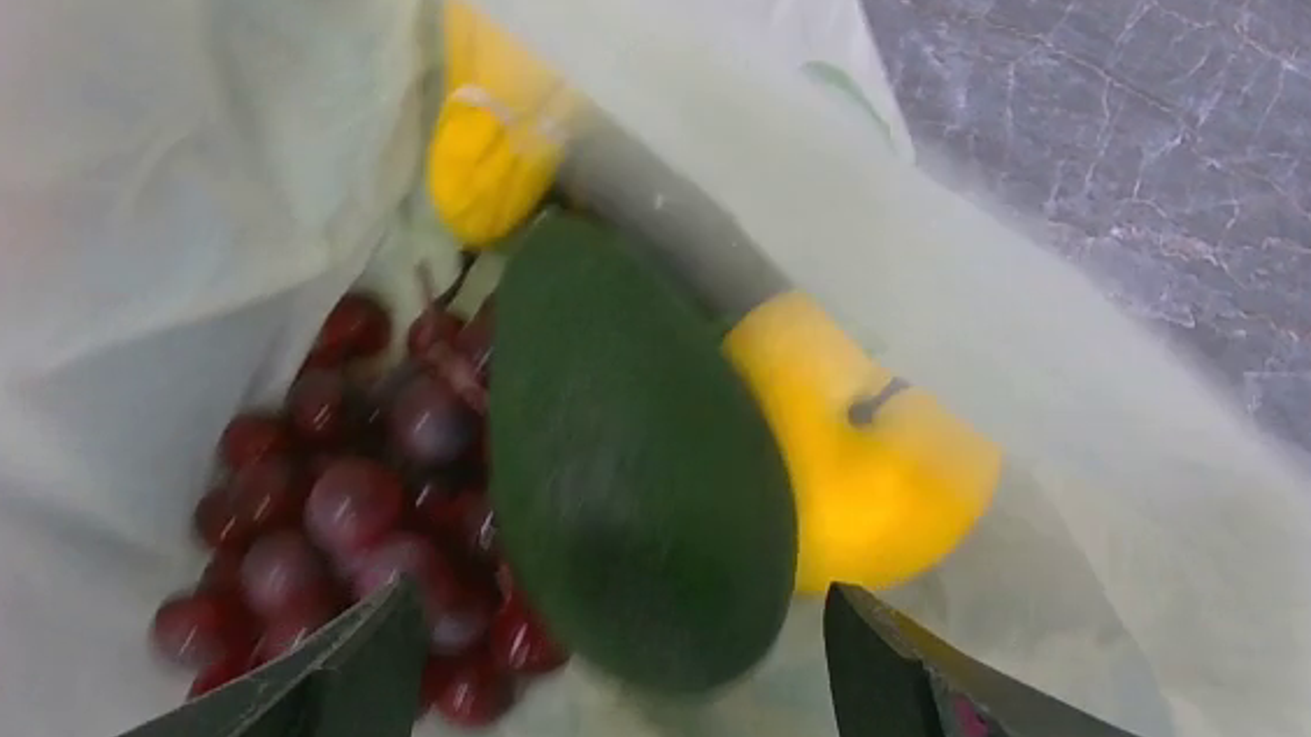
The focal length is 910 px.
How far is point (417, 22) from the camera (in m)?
0.238
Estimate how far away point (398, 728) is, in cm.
13.3
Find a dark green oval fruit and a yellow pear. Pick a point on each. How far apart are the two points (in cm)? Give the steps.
Dark green oval fruit: at (640, 480), depth: about 16.6 cm
Yellow pear: at (489, 142), depth: about 23.6 cm
Offset in the image plane: about 9.6 cm
Depth offset = 23.6 - 16.6 = 7.0 cm
Distance = sqrt(offset in the image plane^2 + depth offset^2) = sqrt(9.6^2 + 7.0^2) = 11.9 cm
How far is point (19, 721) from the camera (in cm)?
18.6
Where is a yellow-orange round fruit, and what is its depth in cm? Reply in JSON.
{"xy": [884, 480], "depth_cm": 19.8}
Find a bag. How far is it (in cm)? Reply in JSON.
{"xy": [105, 224], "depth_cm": 19.4}
